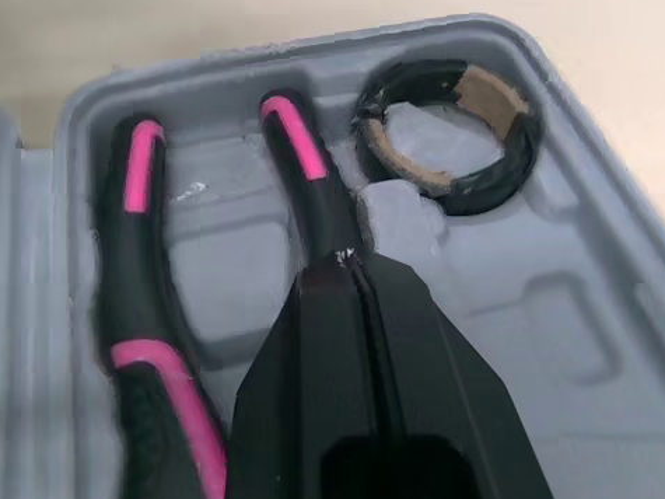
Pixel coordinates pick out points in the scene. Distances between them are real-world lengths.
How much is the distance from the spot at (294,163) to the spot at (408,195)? ~27 mm.
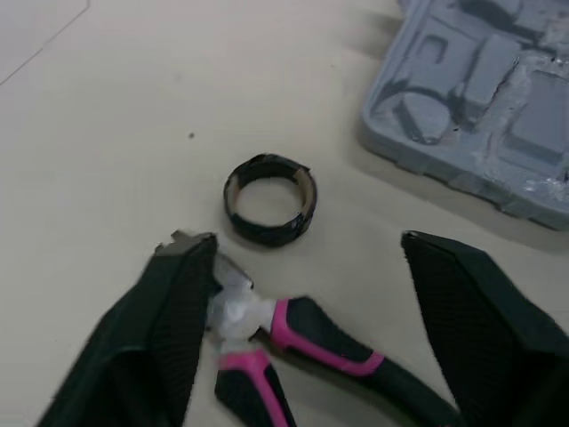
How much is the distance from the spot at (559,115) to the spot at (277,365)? ~188 mm.
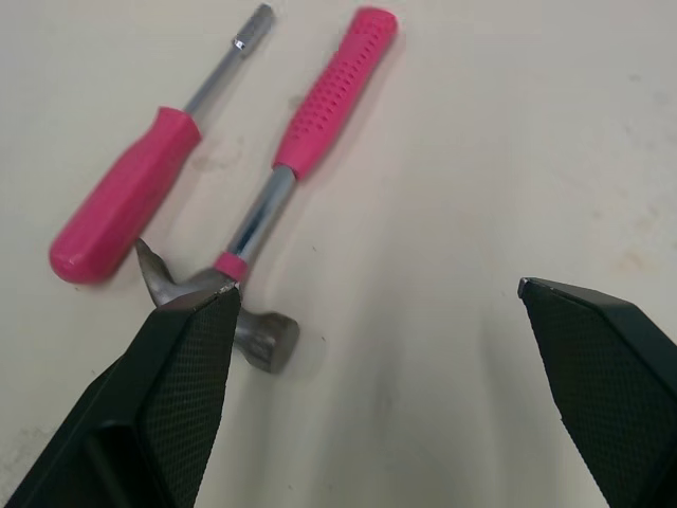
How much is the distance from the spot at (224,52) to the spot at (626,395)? ~234 mm.
